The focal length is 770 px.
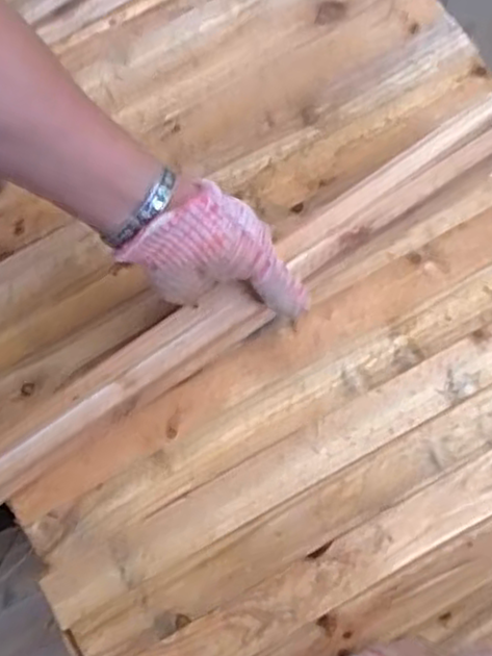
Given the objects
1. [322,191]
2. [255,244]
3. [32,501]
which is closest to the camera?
[255,244]

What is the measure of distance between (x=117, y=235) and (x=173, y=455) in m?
0.185

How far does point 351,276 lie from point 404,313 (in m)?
0.052

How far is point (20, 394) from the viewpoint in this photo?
0.611m

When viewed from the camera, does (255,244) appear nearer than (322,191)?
Yes

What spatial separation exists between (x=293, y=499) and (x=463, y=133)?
0.995 ft

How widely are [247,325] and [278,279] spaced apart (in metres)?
0.048

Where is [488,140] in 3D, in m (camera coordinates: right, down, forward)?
(0.180, -0.139, 0.602)

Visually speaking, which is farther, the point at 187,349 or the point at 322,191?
the point at 322,191

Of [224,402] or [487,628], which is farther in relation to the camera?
[224,402]

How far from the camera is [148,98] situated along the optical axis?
690 millimetres

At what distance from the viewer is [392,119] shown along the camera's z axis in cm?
68.2

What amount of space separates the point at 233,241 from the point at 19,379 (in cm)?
22.6

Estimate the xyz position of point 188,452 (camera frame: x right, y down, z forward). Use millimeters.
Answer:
(-45, 97, 593)

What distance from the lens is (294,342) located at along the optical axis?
2.037 feet

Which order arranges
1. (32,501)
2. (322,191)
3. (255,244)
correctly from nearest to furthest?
1. (255,244)
2. (32,501)
3. (322,191)

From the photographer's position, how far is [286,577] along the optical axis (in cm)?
56.2

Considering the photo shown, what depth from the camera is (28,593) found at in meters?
1.262

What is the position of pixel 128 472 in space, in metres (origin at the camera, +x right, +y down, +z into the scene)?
(-0.092, 0.112, 0.587)

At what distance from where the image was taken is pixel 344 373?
61.3 cm

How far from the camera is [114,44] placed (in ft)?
2.296

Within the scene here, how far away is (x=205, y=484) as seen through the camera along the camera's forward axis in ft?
1.921

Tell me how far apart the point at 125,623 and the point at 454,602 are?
24.4 cm
